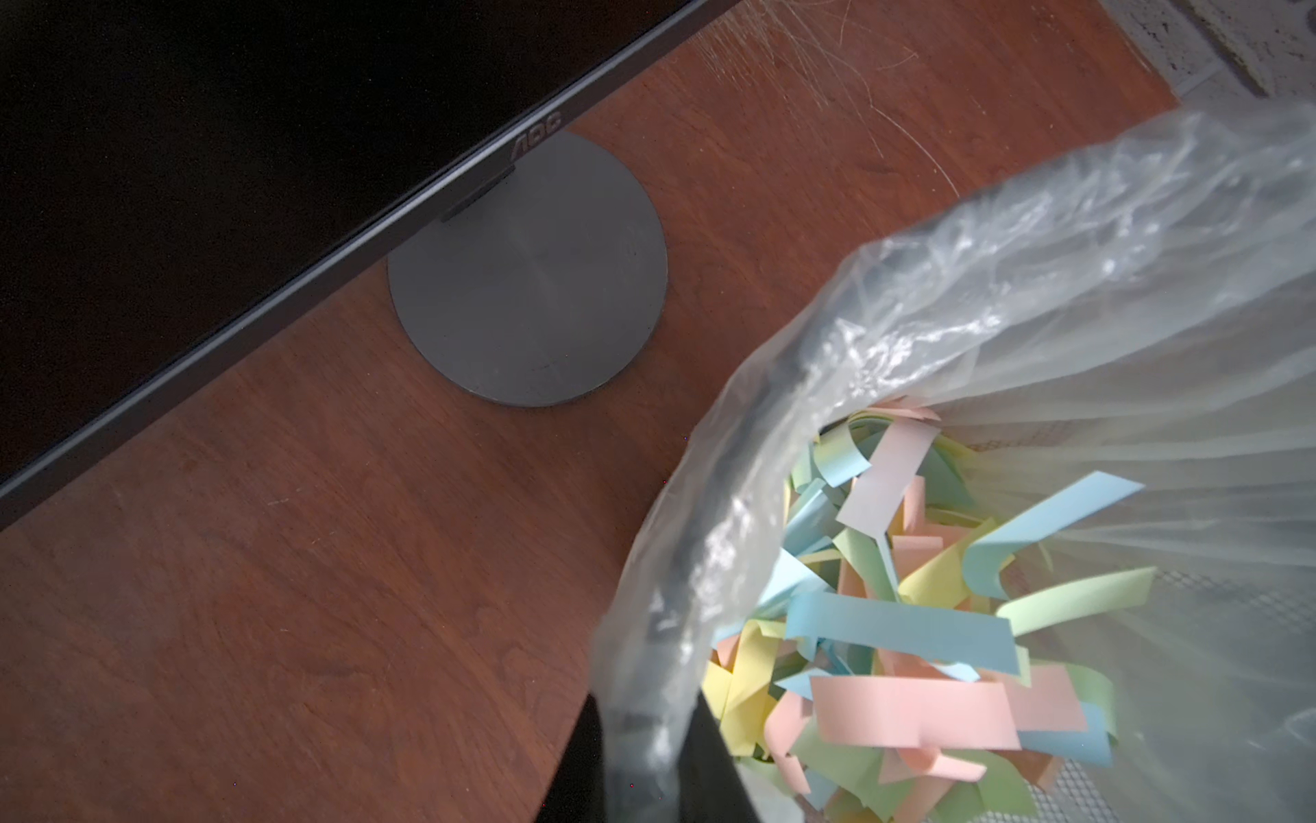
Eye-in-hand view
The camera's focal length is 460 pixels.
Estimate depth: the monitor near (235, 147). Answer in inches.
4.7 in
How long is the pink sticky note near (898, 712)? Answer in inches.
2.6 in
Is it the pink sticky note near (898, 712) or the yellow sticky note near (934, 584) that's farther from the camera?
the yellow sticky note
